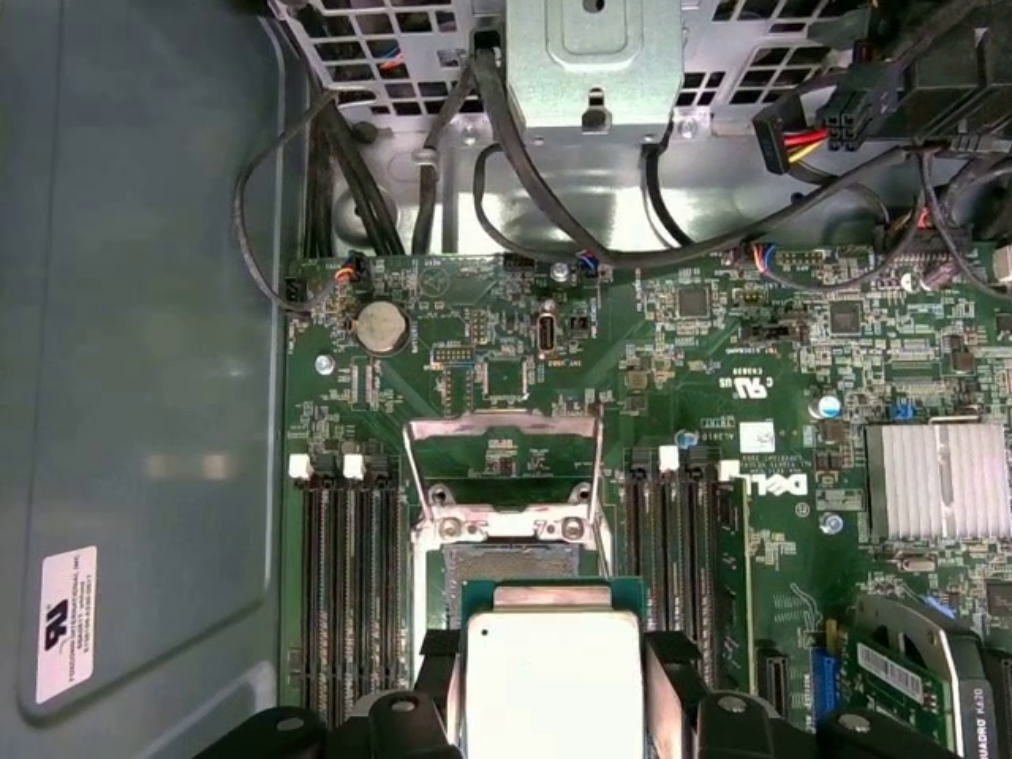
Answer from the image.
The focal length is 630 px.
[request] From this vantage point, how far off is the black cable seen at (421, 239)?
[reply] 0.265 metres
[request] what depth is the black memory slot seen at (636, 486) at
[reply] 0.236 metres
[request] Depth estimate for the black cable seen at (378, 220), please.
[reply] 0.267 metres
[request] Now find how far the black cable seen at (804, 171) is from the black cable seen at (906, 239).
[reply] 0.048 metres
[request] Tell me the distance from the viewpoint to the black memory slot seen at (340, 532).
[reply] 0.241 metres
